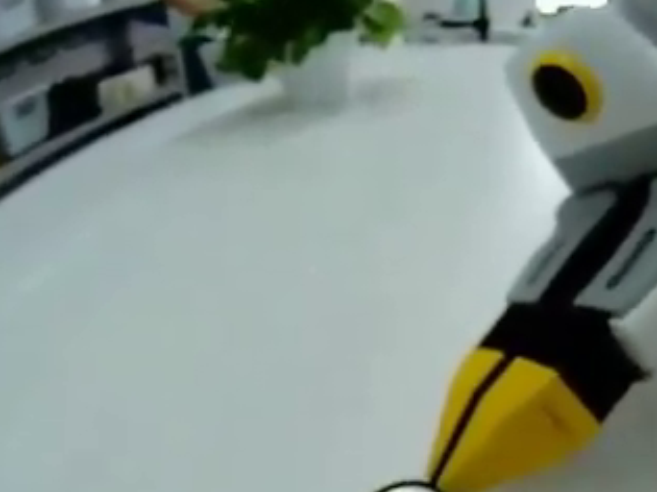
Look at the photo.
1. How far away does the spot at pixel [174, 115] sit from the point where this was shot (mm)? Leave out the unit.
999
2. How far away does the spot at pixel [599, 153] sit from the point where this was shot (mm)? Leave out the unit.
135
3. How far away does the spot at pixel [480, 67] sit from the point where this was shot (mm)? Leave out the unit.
991
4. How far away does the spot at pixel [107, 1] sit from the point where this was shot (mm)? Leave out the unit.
1754
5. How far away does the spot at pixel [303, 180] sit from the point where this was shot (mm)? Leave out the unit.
438
